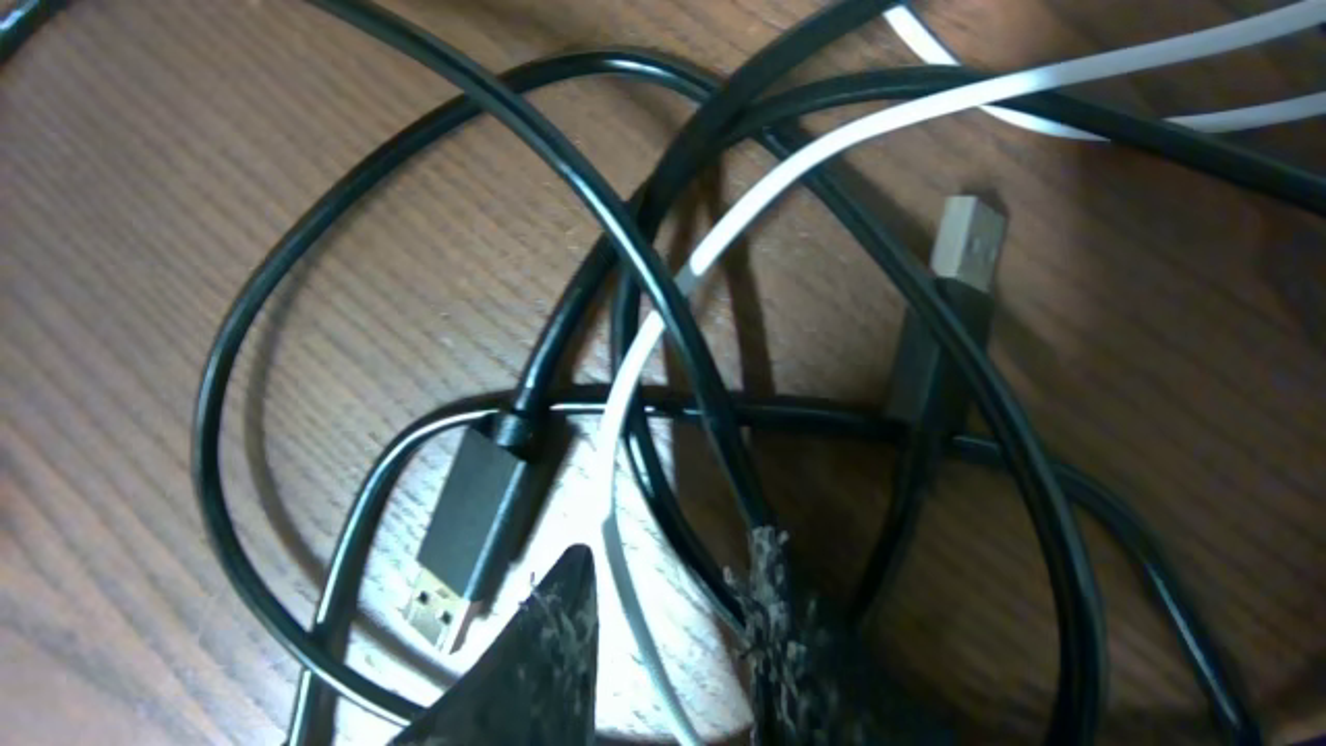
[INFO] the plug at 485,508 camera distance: 11 centimetres
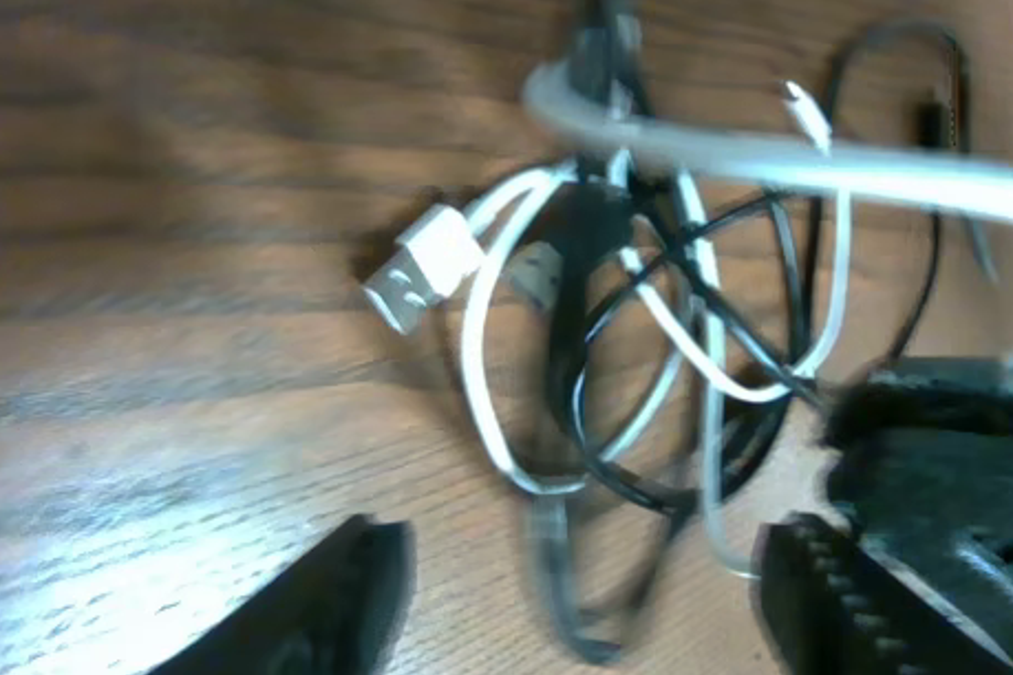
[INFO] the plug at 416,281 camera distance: 15 centimetres
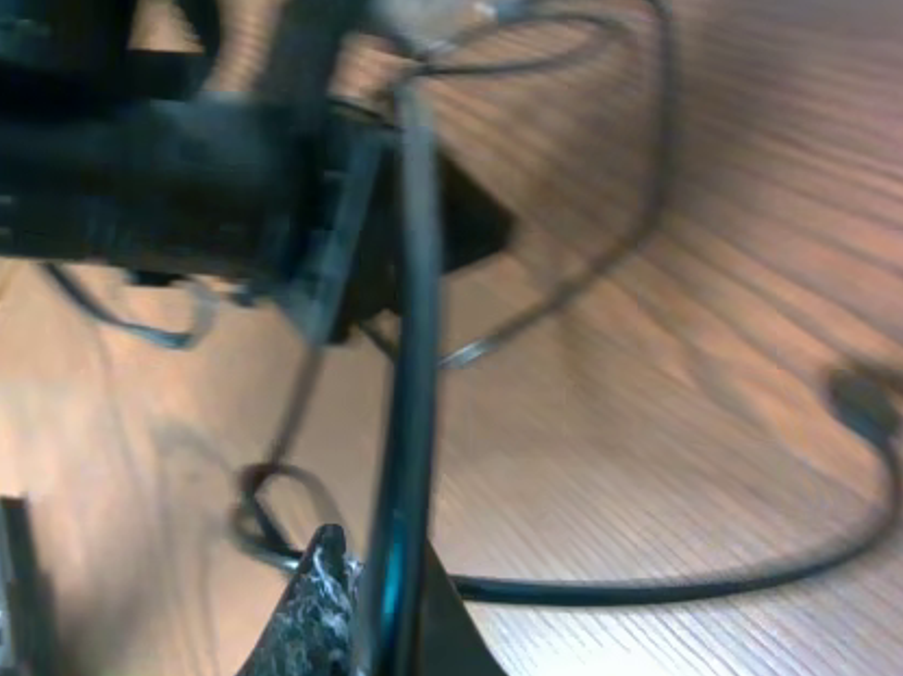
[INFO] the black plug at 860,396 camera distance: 21 centimetres
